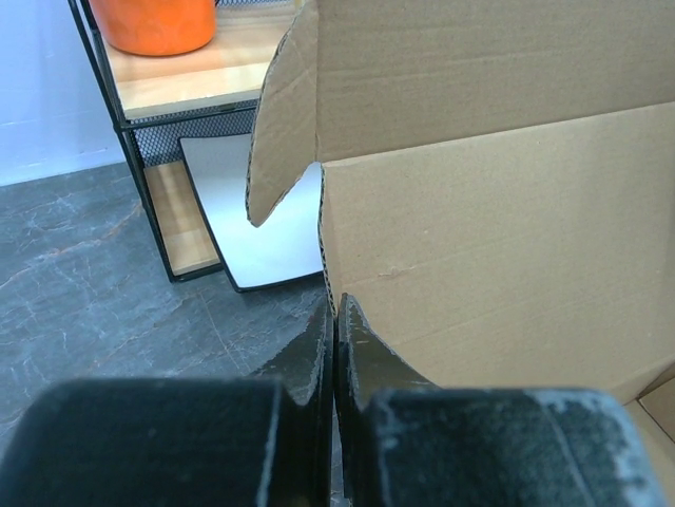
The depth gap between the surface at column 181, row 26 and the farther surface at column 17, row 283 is 6.8 cm.
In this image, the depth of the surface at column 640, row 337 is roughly 27.9 cm.
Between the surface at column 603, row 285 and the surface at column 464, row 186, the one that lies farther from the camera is the surface at column 603, row 285.
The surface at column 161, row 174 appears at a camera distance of 44.0 cm.
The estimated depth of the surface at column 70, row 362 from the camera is 31.5 cm.
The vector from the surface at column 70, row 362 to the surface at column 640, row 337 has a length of 41.6 cm.
